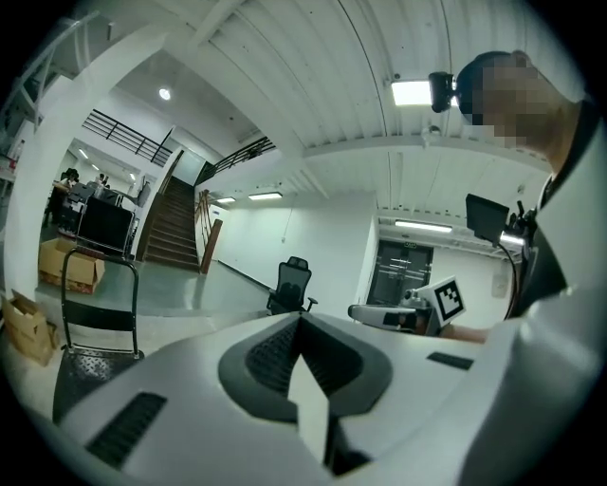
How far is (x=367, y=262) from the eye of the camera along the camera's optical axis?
2889mm

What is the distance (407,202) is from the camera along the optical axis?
256.9 centimetres

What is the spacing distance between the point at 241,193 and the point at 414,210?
16.776 feet

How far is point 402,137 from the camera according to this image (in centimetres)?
128.1

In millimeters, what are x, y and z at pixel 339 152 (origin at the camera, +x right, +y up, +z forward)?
(510, 1215, 1720)

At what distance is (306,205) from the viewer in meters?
3.418

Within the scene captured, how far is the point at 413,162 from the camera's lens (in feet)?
5.278

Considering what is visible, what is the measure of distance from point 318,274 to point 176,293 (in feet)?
7.793

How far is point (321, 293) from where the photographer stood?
2.650 metres

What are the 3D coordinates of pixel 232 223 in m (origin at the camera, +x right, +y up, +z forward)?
(-2.534, 0.696, 5.008)

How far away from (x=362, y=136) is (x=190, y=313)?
9.677ft

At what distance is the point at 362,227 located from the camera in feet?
8.497

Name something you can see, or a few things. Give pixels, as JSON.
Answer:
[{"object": "ribbed white ceiling", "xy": [313, 77]}, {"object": "lit panel", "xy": [410, 92]}]

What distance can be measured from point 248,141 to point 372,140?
6.334 meters

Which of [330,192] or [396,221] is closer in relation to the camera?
[396,221]

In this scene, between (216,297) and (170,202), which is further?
(170,202)

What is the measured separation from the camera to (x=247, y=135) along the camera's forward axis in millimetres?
5524

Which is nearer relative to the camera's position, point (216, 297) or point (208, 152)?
point (216, 297)
